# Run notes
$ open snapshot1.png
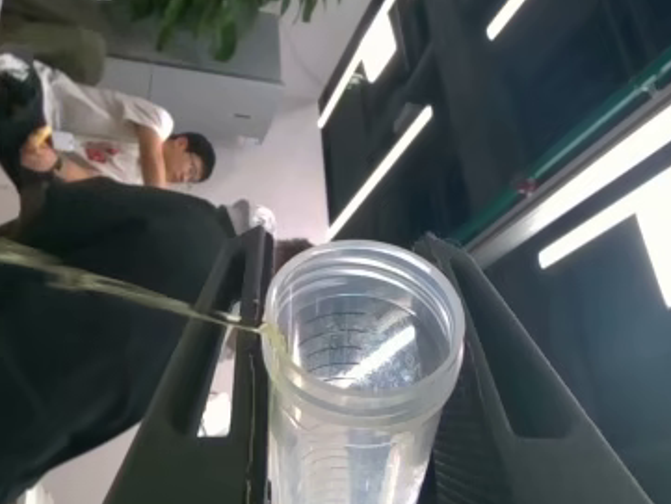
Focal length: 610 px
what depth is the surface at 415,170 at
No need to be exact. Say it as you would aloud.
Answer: five hundred sixty-one centimetres
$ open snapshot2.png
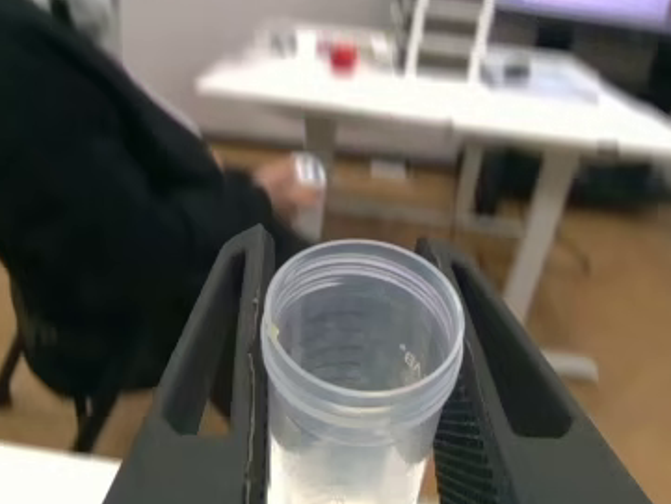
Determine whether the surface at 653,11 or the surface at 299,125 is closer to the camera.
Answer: the surface at 653,11
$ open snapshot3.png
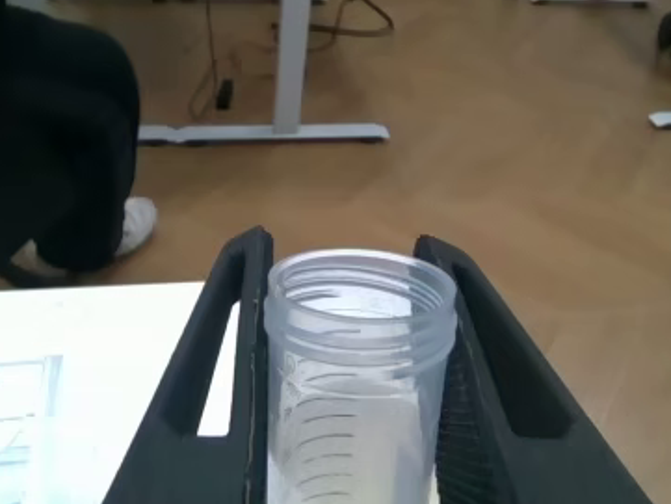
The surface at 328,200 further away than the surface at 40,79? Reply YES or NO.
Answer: YES
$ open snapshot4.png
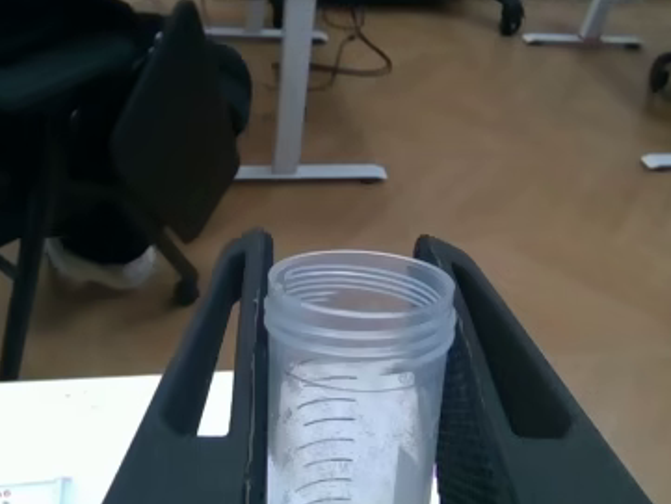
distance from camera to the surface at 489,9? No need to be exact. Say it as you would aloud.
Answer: two hundred eighty-six centimetres
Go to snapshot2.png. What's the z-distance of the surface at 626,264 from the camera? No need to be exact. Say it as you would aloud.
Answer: two hundred forty-seven centimetres
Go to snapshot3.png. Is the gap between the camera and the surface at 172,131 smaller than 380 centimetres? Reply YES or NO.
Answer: YES
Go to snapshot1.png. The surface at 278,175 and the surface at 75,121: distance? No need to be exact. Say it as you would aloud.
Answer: one hundred eighty-five centimetres
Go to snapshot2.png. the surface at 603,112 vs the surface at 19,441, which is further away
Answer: the surface at 603,112
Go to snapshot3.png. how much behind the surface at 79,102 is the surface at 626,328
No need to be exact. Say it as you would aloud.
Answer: fifty centimetres
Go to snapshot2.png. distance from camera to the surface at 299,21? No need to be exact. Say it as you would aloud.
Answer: two hundred ninety centimetres
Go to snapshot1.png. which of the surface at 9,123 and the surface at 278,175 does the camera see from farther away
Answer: the surface at 278,175
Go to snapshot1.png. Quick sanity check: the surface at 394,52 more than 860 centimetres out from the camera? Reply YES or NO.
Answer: NO
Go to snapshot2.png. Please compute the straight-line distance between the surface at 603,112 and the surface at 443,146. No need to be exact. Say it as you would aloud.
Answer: one hundred sixty-nine centimetres
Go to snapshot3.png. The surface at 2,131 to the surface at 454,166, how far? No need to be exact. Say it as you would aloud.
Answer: one hundred eighteen centimetres
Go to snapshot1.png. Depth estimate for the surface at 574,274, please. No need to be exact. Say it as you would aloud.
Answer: four hundred nineteen centimetres
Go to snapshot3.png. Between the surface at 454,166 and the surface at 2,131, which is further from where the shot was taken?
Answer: the surface at 454,166
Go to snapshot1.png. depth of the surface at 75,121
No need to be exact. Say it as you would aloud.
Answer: two hundred nineteen centimetres
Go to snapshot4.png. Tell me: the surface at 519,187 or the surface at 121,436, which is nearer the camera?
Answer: the surface at 121,436
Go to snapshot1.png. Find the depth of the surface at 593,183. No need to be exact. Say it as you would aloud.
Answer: three hundred fifty-three centimetres
